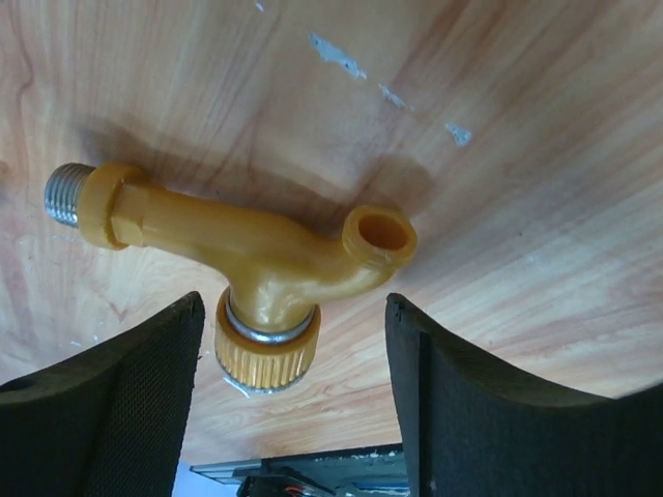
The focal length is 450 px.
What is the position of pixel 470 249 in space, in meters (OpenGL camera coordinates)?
(0.041, 0.000, -0.132)

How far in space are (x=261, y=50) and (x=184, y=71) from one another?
23 millimetres

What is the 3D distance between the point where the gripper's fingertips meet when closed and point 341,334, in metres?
0.056

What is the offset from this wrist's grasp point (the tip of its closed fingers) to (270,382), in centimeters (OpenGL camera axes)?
(-0.9, -2.8, -0.7)

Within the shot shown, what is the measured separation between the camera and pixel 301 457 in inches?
17.93

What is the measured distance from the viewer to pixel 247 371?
15.1 centimetres

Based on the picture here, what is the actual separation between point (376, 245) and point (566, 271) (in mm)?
56

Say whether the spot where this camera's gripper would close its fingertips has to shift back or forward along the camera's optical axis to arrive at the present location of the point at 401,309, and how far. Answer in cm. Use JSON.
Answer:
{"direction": "back", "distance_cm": 2.1}

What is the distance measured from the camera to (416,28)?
8.6cm

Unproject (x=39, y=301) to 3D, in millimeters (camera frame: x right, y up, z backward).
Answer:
(-188, -35, -279)

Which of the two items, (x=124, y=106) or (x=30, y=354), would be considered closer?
(x=124, y=106)

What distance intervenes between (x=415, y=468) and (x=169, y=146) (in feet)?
0.351

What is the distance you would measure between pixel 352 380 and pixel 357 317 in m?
0.071

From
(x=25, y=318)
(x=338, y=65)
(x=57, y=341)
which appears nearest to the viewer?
(x=338, y=65)

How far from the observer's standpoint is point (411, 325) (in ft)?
0.370

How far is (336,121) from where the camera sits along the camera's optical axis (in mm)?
108

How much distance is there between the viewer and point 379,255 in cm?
11.7

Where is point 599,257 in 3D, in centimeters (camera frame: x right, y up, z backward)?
(7.2, -0.2, -12.1)

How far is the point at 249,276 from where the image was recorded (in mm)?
130

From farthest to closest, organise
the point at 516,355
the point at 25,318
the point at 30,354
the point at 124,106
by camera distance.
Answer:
the point at 30,354 → the point at 25,318 → the point at 516,355 → the point at 124,106

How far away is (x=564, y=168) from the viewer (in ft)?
0.335

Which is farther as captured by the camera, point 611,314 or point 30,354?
point 30,354

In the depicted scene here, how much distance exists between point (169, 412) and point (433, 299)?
0.096 m

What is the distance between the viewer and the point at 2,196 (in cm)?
18.1

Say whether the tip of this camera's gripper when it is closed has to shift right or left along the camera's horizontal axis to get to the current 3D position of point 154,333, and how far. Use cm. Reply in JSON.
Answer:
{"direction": "left", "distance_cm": 3.0}

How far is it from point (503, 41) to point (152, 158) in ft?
0.340

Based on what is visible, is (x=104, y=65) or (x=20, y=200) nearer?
(x=104, y=65)
